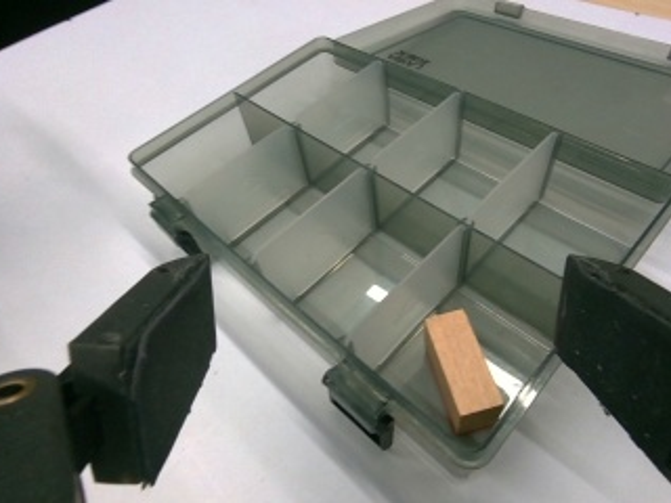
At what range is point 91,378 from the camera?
6.3cm

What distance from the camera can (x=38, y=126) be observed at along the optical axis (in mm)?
318

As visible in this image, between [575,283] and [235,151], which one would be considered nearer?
[575,283]

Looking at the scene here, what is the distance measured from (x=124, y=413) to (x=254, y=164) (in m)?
0.159

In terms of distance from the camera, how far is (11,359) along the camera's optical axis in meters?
0.203

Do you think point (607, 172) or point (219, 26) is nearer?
point (607, 172)

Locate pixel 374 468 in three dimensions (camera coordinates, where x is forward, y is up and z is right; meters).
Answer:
(0.155, -0.074, 0.013)

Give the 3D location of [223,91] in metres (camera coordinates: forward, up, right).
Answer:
(0.314, 0.110, -0.077)

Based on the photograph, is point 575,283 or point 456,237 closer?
point 575,283

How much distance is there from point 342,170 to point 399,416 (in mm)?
111

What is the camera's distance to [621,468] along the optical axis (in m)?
0.144

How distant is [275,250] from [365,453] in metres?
0.080

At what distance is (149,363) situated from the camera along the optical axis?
67 millimetres

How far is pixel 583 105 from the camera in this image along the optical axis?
9.86 inches

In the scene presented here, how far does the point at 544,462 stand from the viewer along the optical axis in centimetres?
14.9

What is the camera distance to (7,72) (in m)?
0.374

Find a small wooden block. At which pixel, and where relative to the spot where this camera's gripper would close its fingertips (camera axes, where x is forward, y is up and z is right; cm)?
[464, 372], offset (3.3, -3.0, 3.0)
